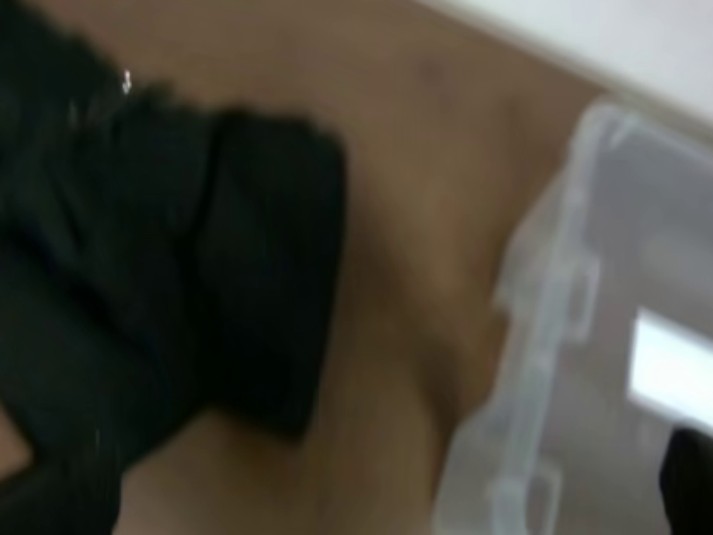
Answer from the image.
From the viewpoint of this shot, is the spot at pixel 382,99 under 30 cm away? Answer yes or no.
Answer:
No.
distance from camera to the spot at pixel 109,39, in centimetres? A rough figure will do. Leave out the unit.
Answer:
44
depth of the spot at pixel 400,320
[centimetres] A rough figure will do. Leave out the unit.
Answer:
39
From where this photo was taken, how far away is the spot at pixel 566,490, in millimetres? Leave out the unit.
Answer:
358
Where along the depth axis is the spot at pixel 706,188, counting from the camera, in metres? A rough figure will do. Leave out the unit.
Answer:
0.36
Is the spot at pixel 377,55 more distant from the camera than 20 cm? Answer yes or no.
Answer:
Yes.
